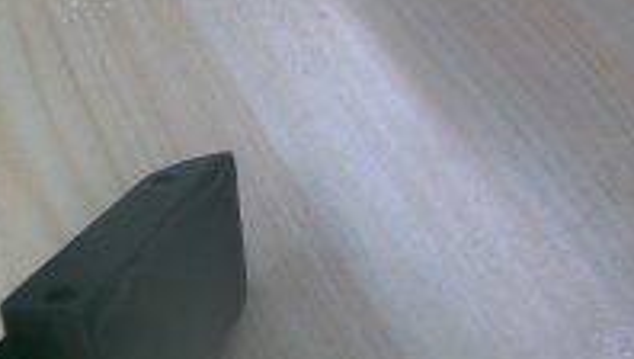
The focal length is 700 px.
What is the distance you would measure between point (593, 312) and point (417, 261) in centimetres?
2.7

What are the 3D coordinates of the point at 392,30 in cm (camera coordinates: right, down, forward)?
(1.4, -2.7, 12.5)

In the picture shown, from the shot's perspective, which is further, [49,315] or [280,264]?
[280,264]

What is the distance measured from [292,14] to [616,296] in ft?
0.249

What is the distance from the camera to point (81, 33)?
5.39 inches

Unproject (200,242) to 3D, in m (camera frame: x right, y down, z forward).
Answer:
(-0.012, 0.007, 0.079)

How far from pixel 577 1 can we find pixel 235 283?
78 mm

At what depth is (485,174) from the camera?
0.360 ft

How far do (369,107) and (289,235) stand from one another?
2.6cm

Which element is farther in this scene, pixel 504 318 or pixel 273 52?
pixel 273 52

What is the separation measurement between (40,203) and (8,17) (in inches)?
1.63

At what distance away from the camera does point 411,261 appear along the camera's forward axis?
10.6cm

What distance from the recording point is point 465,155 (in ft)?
0.367

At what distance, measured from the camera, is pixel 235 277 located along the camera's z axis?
105 millimetres

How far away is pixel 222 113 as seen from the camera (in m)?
0.124

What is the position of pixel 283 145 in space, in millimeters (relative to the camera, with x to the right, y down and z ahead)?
(-5, -6, 119)

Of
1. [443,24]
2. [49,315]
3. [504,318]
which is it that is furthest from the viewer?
[443,24]

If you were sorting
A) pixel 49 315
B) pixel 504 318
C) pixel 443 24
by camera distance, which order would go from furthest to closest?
1. pixel 443 24
2. pixel 504 318
3. pixel 49 315

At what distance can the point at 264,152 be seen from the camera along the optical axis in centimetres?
11.9

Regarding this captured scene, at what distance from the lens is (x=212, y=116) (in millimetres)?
124

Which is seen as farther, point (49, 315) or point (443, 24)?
point (443, 24)

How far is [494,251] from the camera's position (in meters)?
0.104
